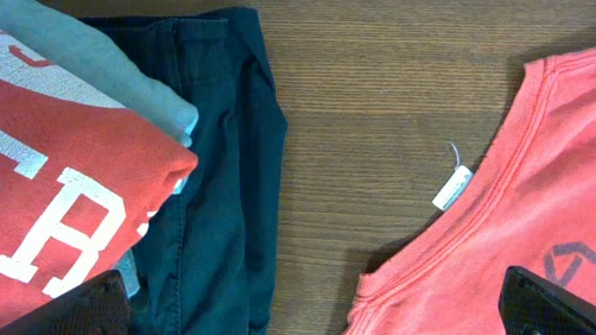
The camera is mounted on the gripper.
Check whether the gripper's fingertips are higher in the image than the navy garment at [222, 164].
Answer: No.
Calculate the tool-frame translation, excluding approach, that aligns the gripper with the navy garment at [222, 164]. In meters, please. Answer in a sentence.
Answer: Go 0.059 m to the left and 0.041 m down.
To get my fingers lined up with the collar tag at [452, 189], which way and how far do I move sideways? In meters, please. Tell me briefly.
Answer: Approximately 0.093 m to the right.
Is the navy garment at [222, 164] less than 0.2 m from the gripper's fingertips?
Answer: Yes
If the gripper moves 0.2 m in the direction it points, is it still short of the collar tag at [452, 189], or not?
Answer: No
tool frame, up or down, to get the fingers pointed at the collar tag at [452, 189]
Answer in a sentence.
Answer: For pointing at the collar tag at [452, 189], the required vertical shift in the gripper's own frame is down.
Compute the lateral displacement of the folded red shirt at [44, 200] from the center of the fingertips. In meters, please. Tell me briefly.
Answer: Best guess: 0.118 m to the left.
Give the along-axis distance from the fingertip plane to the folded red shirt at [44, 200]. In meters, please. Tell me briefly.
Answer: About 0.069 m along the axis.
